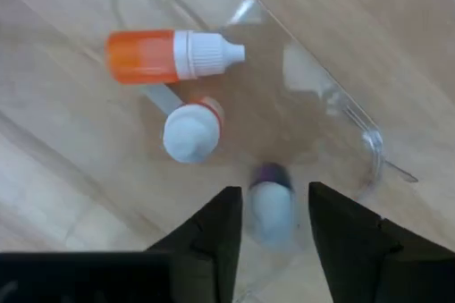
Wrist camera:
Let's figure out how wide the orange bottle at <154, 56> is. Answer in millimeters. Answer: approximately 17 millimeters
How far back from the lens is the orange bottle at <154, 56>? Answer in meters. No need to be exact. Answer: approximately 0.10 meters
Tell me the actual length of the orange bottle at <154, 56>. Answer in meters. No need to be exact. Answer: approximately 0.05 meters
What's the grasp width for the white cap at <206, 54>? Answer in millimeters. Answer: approximately 14 millimeters
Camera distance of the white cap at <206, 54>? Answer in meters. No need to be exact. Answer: approximately 0.10 meters
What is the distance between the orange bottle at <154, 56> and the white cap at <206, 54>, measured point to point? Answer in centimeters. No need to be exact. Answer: approximately 2 centimeters
